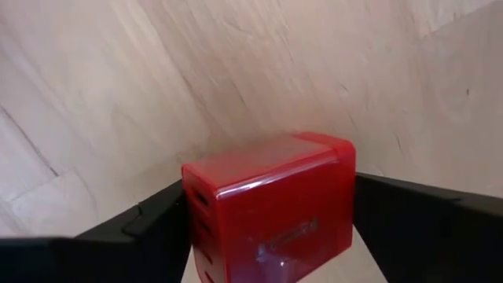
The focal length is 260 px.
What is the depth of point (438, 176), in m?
0.122
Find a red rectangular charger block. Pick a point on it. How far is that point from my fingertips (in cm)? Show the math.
Where the fingertips would meet: at (275, 183), depth: about 10.9 cm
Red rectangular charger block: at (269, 191), depth: about 7.4 cm
Ahead = object depth - fingertip depth = 7.4 - 10.9 = -3.5 cm
Right of the fingertips: about -0.5 cm
Down from the fingertips: about -0.4 cm
Total distance = sqrt(ahead^2 + right^2 + down^2) = sqrt((-3.5)^2 + (-0.5)^2 + (-0.4)^2) = 3.6 cm
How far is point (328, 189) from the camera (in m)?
0.084
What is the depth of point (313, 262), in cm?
8.7
